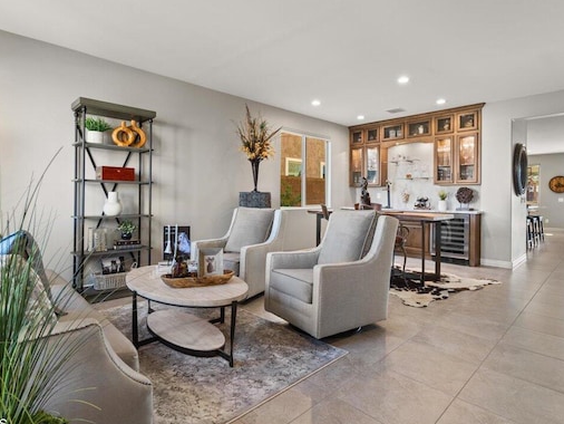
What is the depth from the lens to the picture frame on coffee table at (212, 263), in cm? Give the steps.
Opposite edges: (210, 247), (210, 275)
Physical size across the view ~ 21.1 cm
Size in the image = 275 - 247 = 28 px
Focal length ~ 330 px
Distance from the camera = focal length * physical size / size in the image = 330 * 21.1 / 28 = 248.7 cm
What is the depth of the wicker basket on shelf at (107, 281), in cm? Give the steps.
Opposite edges: (92, 283), (125, 280)
Physical size across the view ~ 35.3 cm
Size in the image = sqrt((125 - 92)**2 + (283 - 280)**2) = 33 px
Distance from the camera = focal length * physical size / size in the image = 330 * 35.3 / 33 = 353.0 cm
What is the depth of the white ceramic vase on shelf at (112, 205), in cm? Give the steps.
Opposite edges: (112, 191), (112, 216)
Physical size across the view ~ 28.1 cm
Size in the image = 216 - 191 = 25 px
Distance from the camera = focal length * physical size / size in the image = 330 * 28.1 / 25 = 370.9 cm
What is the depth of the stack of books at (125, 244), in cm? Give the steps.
Opposite edges: (113, 246), (142, 245)
Physical size across the view ~ 32.8 cm
Size in the image = sqrt((142 - 113)**2 + (246 - 245)**2) = 29 px
Distance from the camera = focal length * physical size / size in the image = 330 * 32.8 / 29 = 373.2 cm
